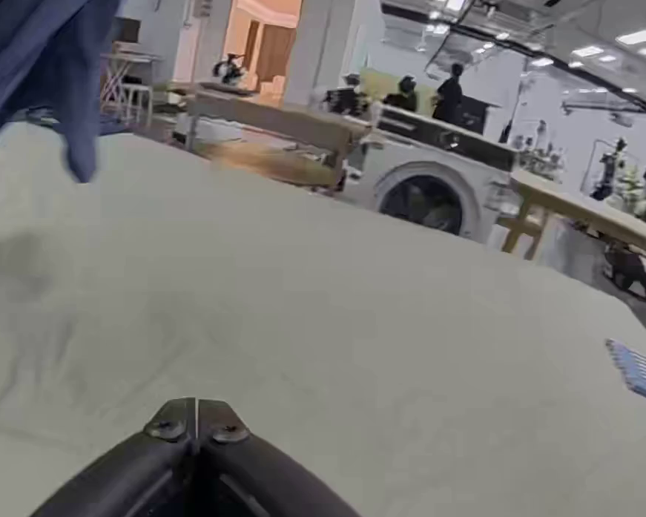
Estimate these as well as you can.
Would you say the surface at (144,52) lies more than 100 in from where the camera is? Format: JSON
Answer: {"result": true}
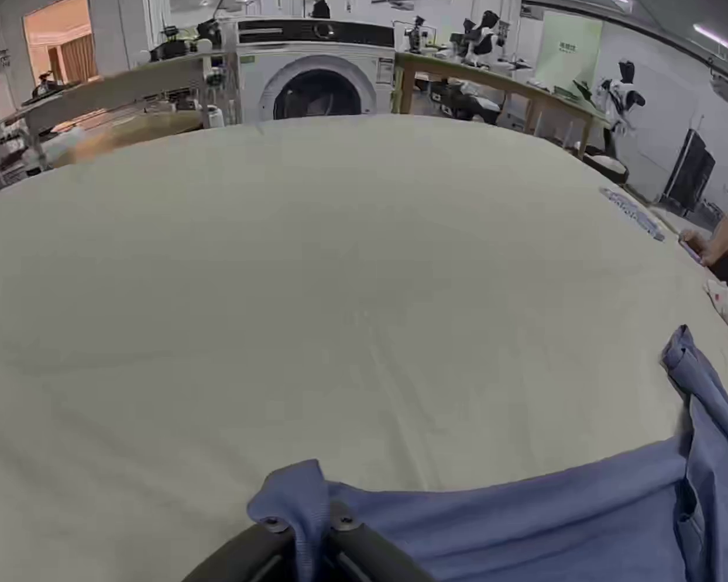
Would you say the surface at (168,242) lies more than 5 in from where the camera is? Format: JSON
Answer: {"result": true}
